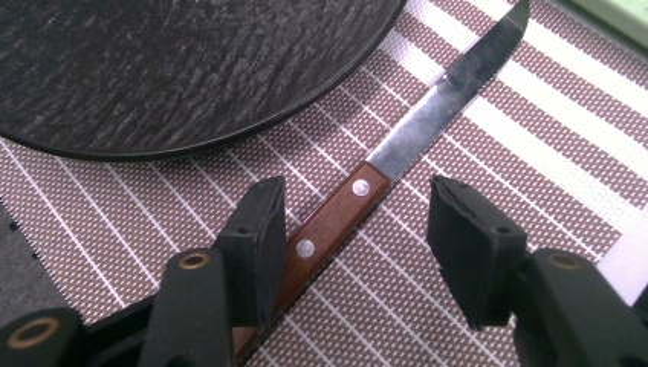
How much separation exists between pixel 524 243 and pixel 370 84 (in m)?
0.09

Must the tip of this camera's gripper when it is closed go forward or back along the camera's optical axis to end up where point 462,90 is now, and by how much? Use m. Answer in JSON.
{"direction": "forward", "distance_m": 0.020}

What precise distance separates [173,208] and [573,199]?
0.15 meters

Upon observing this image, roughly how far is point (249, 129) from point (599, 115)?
0.438 ft

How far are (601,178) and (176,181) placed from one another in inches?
6.29

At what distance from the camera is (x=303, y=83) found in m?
0.11

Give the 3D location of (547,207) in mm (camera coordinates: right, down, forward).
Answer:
(81, 9, 120)

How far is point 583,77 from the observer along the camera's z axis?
0.438 feet

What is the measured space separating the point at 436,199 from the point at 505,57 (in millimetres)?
84

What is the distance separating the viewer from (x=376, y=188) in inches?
4.64

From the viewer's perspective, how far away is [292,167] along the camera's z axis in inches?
5.04

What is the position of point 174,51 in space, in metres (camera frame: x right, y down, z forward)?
(-0.060, -0.053, 0.131)

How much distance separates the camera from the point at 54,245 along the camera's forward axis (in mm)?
124

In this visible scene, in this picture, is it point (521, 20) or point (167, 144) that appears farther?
point (521, 20)

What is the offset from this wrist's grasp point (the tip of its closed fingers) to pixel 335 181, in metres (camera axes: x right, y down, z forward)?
(-0.005, -0.008, 0.012)

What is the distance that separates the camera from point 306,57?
0.397 feet

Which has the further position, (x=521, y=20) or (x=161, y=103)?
(x=521, y=20)

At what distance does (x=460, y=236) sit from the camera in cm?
7.9

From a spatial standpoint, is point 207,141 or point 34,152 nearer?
point 207,141

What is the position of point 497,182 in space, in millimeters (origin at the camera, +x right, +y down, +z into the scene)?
(65, 0, 124)

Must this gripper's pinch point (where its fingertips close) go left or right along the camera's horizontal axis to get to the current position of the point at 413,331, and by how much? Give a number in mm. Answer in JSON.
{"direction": "right", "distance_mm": 20}

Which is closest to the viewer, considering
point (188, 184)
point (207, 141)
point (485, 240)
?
point (485, 240)

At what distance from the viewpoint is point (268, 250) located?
7.6 cm

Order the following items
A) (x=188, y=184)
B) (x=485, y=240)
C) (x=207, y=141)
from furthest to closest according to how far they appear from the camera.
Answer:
(x=188, y=184), (x=207, y=141), (x=485, y=240)

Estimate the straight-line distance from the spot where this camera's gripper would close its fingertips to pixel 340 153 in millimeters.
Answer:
25

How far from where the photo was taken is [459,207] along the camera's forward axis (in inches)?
3.20

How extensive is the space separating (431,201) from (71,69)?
14.2cm
